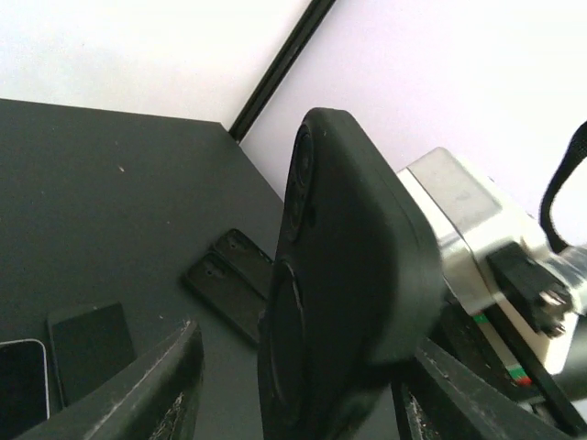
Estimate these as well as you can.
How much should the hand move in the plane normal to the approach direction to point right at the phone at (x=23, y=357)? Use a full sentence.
The planar move that aligns the end effector with the phone at (x=23, y=357) is 23.6 centimeters to the left and 16.6 centimeters down.
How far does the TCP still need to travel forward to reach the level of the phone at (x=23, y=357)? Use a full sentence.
Along the gripper's pointing direction, the phone at (x=23, y=357) lies ahead of the fingertips by 15.1 centimeters.
